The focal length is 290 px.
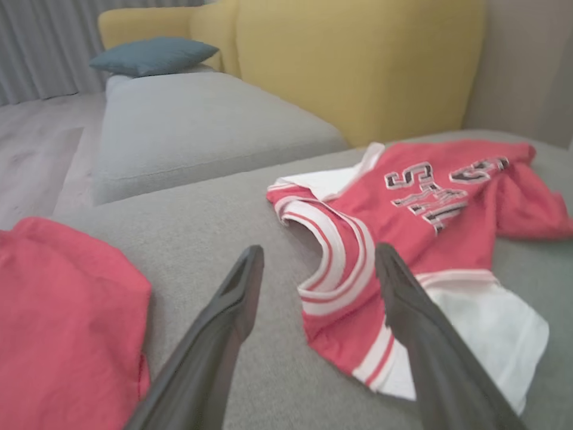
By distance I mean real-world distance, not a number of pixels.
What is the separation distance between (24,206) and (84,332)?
133.6 cm

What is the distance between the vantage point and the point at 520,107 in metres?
0.64

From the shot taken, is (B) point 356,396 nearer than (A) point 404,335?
No

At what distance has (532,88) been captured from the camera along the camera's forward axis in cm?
60.9

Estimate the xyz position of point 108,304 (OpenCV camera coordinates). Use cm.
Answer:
(-11.7, 5.9, 19.9)

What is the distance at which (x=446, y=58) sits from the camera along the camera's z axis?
0.63 metres

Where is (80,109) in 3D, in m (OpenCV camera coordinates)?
(-1.653, -0.850, 2.517)

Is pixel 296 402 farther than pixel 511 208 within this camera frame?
No

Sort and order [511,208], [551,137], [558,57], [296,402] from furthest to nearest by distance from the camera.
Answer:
[551,137] → [558,57] → [511,208] → [296,402]

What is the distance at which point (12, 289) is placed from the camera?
8.18 inches

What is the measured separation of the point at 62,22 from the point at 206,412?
3871mm

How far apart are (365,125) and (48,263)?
66.1cm

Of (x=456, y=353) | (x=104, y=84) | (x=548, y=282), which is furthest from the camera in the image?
(x=104, y=84)

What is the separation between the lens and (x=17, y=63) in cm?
282.0

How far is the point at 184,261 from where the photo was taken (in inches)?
10.73

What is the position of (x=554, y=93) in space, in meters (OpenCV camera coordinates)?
(0.600, -0.276, 0.584)

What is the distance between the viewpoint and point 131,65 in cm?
143.8

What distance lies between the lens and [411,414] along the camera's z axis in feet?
0.52

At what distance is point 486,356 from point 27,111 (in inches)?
136.15

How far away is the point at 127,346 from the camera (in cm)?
18.6

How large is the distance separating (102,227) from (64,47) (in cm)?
356.1

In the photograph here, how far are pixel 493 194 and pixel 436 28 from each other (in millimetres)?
491

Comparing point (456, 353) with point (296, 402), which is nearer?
point (456, 353)
